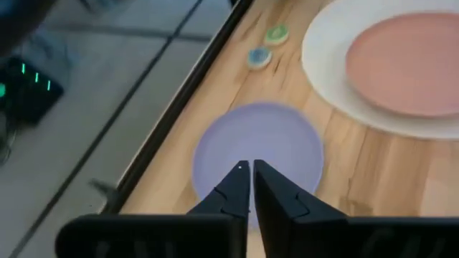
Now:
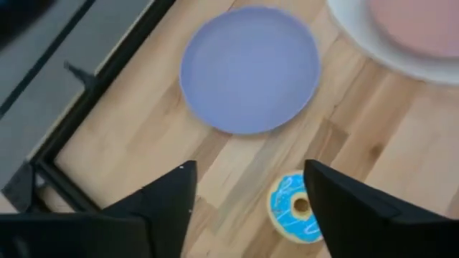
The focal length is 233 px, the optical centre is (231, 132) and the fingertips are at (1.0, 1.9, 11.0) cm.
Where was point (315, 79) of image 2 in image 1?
[321, 159]
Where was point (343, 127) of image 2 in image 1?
[364, 202]
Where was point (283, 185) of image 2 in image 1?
out of view
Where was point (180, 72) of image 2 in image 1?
[192, 174]
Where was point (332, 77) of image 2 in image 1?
[337, 153]
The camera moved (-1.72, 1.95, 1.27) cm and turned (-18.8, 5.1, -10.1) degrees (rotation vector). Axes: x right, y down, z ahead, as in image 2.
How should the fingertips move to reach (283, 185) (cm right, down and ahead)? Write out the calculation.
Match in image 1: out of view, so can't triangulate
Estimated depth ≈ 27.9 cm
Right of the camera = (x − centre x) × depth ÷ focal length = (283 − 231) × 27.9 ÷ 233 = 6.2 cm
Down from the camera = (y − centre y) × depth ÷ focal length = (185 − 132) × 27.9 ÷ 233 = 6.3 cm
From the fingertips = (right, down, depth) − fingertips = (6.2, 6.3, 27.9) − (1.0, 1.9, 11.0) = (5.2, 4.4, 16.9) cm
If I closed now, would that point be between the fingertips? no
